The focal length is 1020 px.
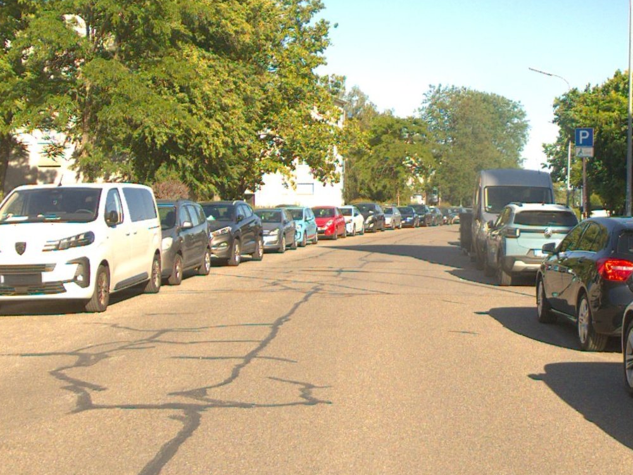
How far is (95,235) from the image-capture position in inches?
590

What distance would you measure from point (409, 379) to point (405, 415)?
147 centimetres

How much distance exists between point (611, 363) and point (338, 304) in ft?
19.4

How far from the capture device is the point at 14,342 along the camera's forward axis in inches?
466

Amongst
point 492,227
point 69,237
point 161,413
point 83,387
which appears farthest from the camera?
point 492,227

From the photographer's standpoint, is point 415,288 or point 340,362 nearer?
point 340,362

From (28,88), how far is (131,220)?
2396 cm

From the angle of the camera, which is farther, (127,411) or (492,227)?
(492,227)

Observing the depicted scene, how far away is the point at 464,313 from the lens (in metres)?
14.5

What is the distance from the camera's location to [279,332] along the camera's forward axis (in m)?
12.1

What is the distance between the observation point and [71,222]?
15.1 metres

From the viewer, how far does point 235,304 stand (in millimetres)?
15843

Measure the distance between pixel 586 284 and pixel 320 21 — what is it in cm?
5767

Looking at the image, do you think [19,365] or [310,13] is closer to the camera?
[19,365]

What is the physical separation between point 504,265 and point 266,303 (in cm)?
617

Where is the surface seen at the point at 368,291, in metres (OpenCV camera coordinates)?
(0.92, 0.92, 18.28)

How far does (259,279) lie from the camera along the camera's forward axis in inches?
820

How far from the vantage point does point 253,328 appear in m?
12.6

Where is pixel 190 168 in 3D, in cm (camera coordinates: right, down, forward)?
(-682, -357, 5547)

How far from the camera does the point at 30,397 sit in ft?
27.0

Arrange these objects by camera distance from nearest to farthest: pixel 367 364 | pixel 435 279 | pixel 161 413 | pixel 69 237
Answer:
pixel 161 413, pixel 367 364, pixel 69 237, pixel 435 279

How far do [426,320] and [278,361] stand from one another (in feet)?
13.6

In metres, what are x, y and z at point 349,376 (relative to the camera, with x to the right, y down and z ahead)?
(0.29, 1.17, 9.13)
